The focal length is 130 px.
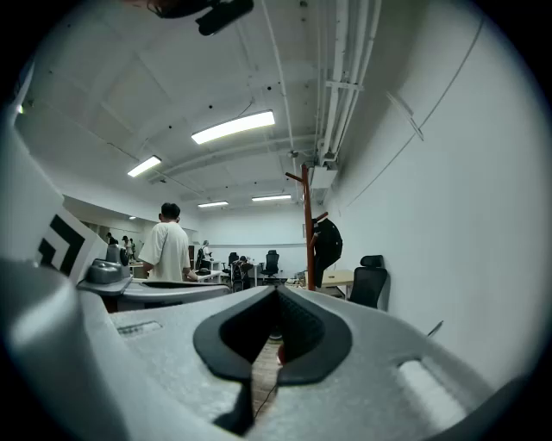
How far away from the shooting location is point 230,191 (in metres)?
4.638

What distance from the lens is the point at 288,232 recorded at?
5.158 meters

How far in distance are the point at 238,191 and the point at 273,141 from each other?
8.361ft

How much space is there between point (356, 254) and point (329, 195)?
7.674 feet

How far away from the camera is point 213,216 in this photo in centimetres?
580.3

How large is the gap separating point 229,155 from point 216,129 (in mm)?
1511

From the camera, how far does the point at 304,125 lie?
7.452 feet

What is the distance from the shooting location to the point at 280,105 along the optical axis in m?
1.855

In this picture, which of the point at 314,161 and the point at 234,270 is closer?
the point at 314,161

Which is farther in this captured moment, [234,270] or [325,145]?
[234,270]

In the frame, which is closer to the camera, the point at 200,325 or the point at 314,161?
the point at 200,325

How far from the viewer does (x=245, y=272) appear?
11.769 feet

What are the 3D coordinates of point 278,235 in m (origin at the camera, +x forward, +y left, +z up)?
(5.186, -0.046, -0.613)

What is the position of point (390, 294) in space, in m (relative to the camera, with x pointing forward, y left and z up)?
(1.145, -1.363, -0.890)

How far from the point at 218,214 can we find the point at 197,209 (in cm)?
113.8

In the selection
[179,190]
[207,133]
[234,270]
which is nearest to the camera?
[207,133]

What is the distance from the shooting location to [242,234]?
5385 mm

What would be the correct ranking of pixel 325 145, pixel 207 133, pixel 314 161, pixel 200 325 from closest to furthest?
pixel 200 325 < pixel 207 133 < pixel 325 145 < pixel 314 161

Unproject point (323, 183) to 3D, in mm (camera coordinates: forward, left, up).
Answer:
(3228, -1201, 978)

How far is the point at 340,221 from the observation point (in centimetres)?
323.3

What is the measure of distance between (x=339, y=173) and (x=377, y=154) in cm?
169.6

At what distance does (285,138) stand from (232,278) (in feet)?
12.840

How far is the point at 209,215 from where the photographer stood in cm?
584.9
